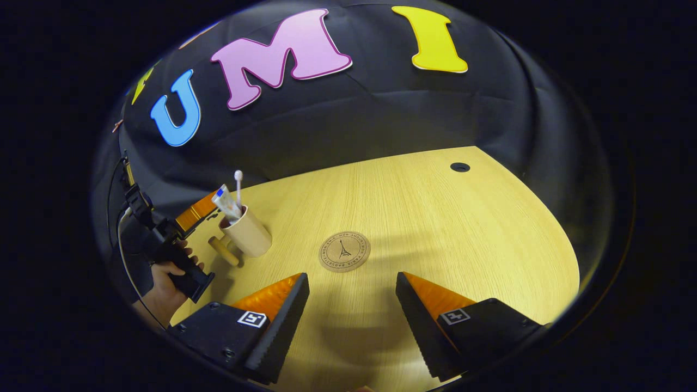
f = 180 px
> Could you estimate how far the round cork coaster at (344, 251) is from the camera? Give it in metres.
0.289 m
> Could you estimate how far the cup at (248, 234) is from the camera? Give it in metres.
0.298 m
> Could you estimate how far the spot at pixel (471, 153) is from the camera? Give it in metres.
0.435 m
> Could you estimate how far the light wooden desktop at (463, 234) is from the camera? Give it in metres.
0.242 m
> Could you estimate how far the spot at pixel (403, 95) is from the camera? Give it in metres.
0.369 m
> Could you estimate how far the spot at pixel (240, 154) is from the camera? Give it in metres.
0.511 m
